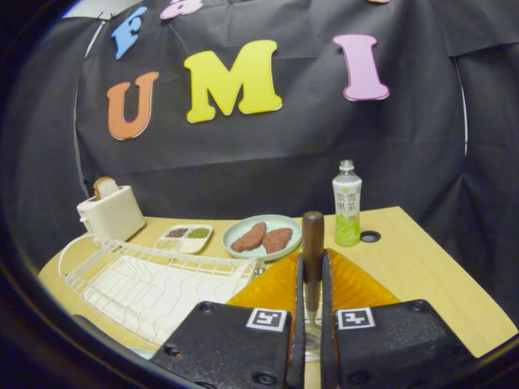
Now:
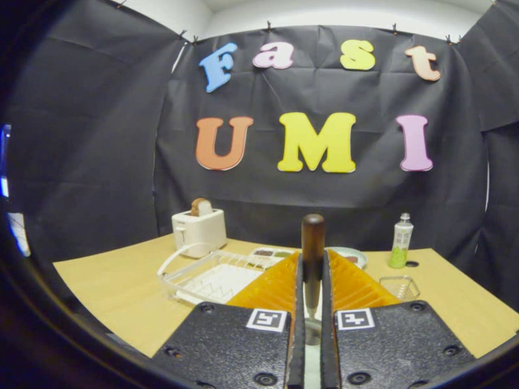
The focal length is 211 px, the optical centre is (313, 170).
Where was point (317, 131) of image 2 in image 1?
[228, 66]
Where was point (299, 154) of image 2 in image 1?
[210, 97]
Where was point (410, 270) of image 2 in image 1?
[367, 248]
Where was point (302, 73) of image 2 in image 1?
[212, 12]
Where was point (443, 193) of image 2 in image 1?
[409, 129]
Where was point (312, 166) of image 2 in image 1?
[226, 110]
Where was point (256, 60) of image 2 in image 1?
[163, 14]
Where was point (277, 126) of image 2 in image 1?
[182, 72]
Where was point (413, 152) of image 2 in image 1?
[360, 77]
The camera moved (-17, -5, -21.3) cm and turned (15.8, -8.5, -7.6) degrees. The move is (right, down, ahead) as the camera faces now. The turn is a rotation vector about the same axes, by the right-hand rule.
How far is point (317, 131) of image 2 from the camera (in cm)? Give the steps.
Match in image 1: (228, 66)
Lens distortion: too large to triangulate
Depth ≈ 94.1 cm
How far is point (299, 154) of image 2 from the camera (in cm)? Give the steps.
Match in image 1: (210, 97)
Lens distortion: too large to triangulate
Depth ≈ 93.9 cm
